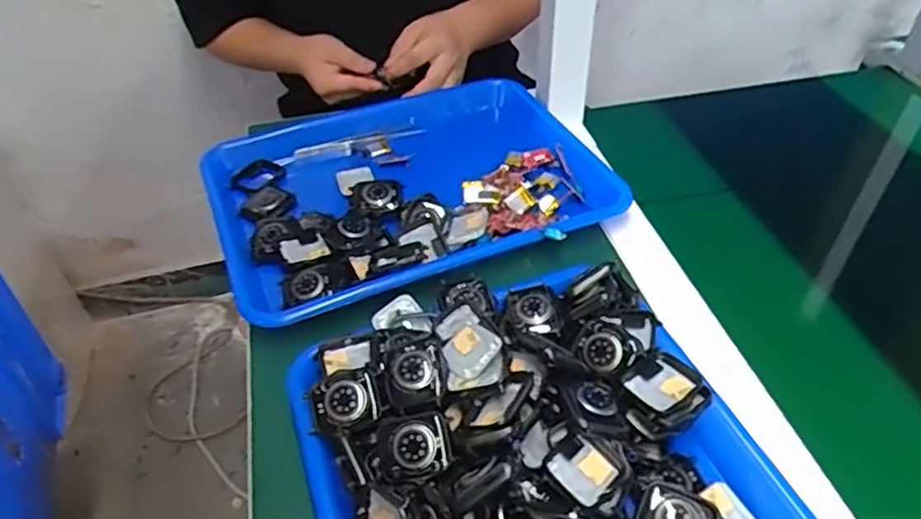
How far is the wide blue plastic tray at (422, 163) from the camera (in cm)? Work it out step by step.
Opposite edges: (229, 285), (626, 182)
True span ≈ 38.9 cm
Span in the image = √((626 - 229)² + (285 - 182)²) = 410 px
Focal length ≈ 660 px
Distance from the camera = focal length · true span / span in the image = 660 · 38.9 / 410 = 62.6 cm
